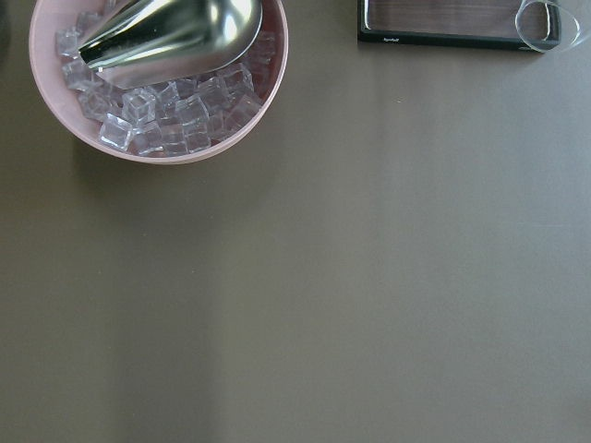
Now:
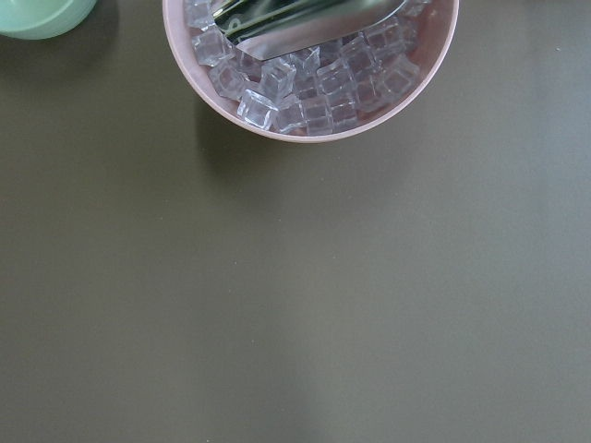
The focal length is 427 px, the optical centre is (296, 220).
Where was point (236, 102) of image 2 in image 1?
[101, 124]
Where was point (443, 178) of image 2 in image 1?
[296, 205]
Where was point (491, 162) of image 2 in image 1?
[338, 194]
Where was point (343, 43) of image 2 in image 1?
[200, 81]
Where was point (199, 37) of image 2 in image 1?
[69, 64]
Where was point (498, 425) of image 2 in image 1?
[333, 432]
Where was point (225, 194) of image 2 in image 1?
[95, 208]
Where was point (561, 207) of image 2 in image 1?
[396, 235]
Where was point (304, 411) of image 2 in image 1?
[153, 417]
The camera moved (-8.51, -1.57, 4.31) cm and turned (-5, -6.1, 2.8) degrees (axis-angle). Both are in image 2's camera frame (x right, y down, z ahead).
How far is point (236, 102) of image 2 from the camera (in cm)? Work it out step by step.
Same point in image 1: (101, 124)
Lens distortion: small
Corrected for the turn = (101, 124) rotated by (5, 6.1, -2.8) degrees = (145, 97)
Parallax in x = 145 - 236 = -91 px
Pixels from centre = 145 - 296 = -151 px
Depth = (focal length × move right - pixels from centre × move ahead) / parallax = (427 × (-8.51) - (-151) × 4.31) / (-91) = (-3633.77 - (-650.81)) / (-91) = -2982.96 / (-91) = 32.8 cm
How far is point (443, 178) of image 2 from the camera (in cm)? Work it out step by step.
Same point in image 1: (296, 205)
Lens distortion: small
Corrected for the turn = (296, 205) rotated by (5, 6.1, -2.8) degrees = (340, 166)
Parallax in x = 340 - 443 = -103 px
Pixels from centre = 340 - 296 = 44 px
Depth = (focal length × move right - pixels from centre × move ahead) / parallax = (427 × (-8.51) - 44 × 4.31) / (-103) = (-3633.77 - 189.64) / (-103) = -3823.41 / (-103) = 37.1 cm
